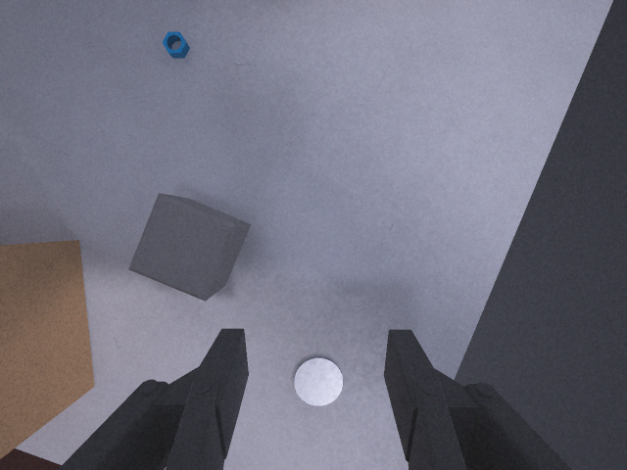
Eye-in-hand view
Work out how far the coin at pixel x=318, y=381 is from the camera's viewpoint. Use centimetres. Roughly is fine. The coin at pixel x=318, y=381 sits about 16 centimetres away.
Work out how far the nut at pixel x=171, y=40 is from the camera's viewpoint. Use centimetres. Roughly is fine. The nut at pixel x=171, y=40 sits about 15 centimetres away.
Work out how far the cube at pixel x=189, y=246 is from the camera's viewpoint. Use centimetres. Roughly is fine. The cube at pixel x=189, y=246 sits about 12 centimetres away.
Work out how far the spot at x=398, y=11 is from the camera's viewpoint. Use centimetres. Roughly is fine. The spot at x=398, y=11 sits about 15 centimetres away.
